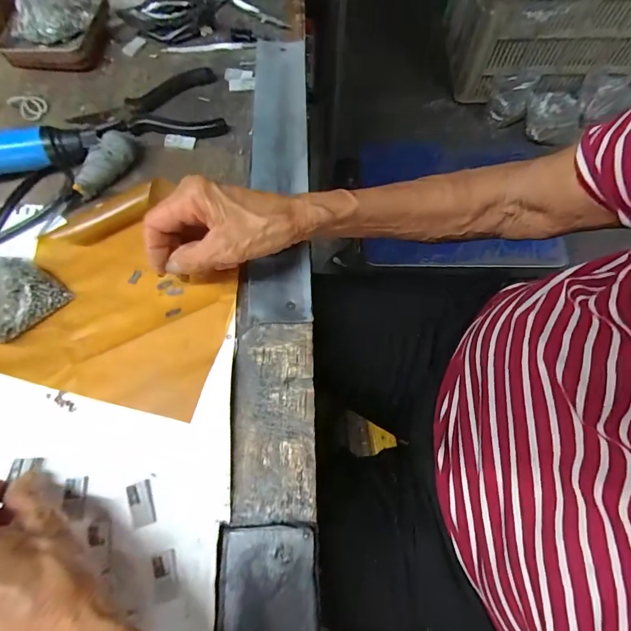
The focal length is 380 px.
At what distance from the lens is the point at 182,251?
10.45 inches

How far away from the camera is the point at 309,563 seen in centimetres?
22.8

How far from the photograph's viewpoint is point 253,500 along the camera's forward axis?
0.827 feet

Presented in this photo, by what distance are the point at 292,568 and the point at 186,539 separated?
7.1 cm

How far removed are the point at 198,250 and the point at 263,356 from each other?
9.3 cm

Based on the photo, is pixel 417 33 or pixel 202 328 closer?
pixel 202 328

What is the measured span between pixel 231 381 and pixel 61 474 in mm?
128

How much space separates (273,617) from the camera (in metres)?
0.220

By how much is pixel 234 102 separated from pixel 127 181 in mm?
143

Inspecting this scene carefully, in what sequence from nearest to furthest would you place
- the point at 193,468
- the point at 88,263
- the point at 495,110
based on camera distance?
the point at 193,468
the point at 88,263
the point at 495,110

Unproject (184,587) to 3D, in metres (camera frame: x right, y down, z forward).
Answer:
(-0.081, 0.168, 0.234)

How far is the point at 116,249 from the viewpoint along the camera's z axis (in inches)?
12.89

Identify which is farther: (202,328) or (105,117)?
(105,117)

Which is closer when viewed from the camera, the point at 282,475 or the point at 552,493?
the point at 552,493

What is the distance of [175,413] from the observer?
0.267m

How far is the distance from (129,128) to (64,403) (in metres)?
0.270

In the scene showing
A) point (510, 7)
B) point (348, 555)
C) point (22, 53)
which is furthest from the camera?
point (510, 7)

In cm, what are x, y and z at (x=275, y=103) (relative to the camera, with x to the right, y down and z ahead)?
(-4.2, -22.0, 39.4)

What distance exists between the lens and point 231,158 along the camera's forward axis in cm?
37.8

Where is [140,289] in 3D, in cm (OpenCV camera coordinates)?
(-14.4, -2.2, 31.3)

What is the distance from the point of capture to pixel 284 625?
21.9 cm

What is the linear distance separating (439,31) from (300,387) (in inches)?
51.95

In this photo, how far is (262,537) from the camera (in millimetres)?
236
